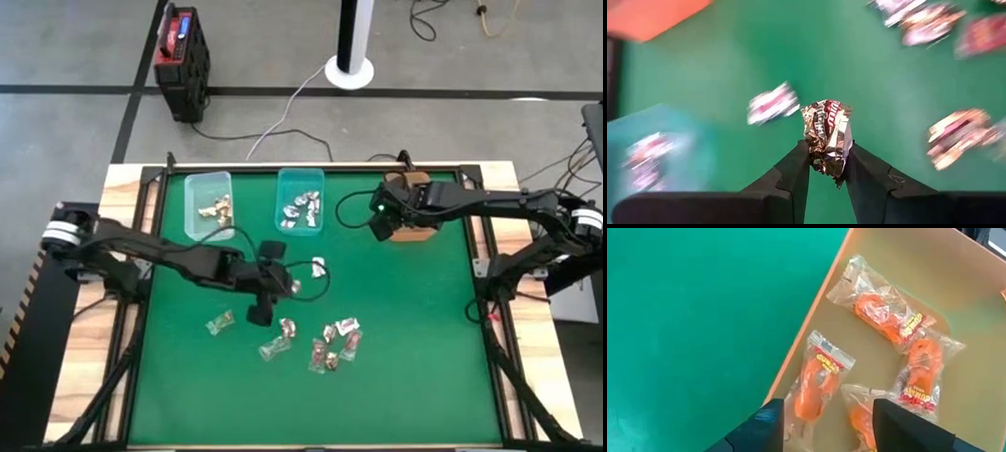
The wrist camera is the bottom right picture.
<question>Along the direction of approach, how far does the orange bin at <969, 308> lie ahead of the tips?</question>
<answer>12.9 centimeters.</answer>
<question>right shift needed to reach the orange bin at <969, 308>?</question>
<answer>Yep.</answer>
